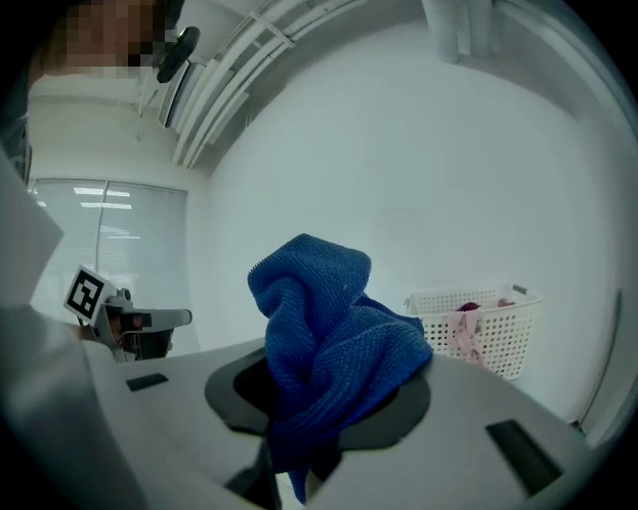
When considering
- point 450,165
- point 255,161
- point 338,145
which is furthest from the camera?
point 255,161

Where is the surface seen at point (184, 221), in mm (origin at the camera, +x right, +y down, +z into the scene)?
(-1668, -414, 1544)

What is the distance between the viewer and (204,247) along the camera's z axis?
1689 millimetres

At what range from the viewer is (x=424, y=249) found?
1.589 feet

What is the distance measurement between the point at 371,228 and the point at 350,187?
206 mm

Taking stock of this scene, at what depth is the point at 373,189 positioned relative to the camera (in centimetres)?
58.1

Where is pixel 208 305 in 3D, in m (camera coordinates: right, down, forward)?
(-1.315, 0.607, 1.564)

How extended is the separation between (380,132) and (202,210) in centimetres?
214.1

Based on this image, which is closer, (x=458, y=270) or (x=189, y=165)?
(x=458, y=270)

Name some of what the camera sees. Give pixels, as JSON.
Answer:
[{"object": "blue cloth", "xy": [327, 341]}]

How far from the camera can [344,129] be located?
63.4 centimetres

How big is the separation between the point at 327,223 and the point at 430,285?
49.4 centimetres

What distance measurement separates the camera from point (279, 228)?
2.950ft

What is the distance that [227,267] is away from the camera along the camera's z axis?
4.370ft

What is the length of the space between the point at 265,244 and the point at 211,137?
1570mm

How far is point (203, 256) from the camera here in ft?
5.47

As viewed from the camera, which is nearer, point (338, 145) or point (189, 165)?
point (338, 145)

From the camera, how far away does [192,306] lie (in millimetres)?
1505
